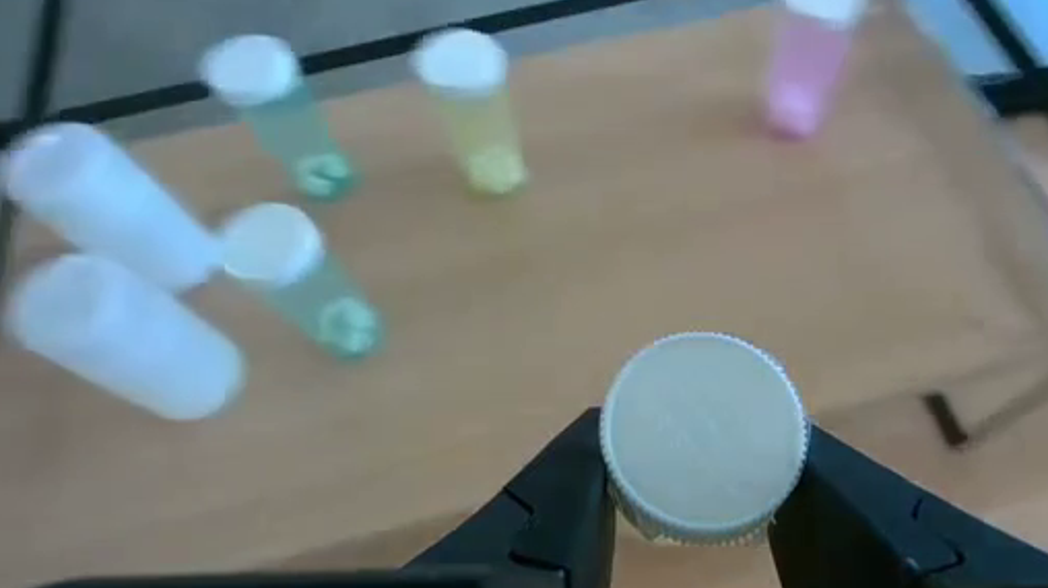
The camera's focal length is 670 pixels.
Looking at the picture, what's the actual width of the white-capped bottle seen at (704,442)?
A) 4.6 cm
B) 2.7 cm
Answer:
B
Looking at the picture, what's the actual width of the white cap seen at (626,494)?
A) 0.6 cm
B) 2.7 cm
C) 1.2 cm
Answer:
B
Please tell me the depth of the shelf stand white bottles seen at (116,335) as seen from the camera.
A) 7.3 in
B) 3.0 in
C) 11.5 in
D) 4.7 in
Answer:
A
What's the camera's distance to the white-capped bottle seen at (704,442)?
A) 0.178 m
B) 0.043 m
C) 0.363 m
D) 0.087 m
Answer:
D
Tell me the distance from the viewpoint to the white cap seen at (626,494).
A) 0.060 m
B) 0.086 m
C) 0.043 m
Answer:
B
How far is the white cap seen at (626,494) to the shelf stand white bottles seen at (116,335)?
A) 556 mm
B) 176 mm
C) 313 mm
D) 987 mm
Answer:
B
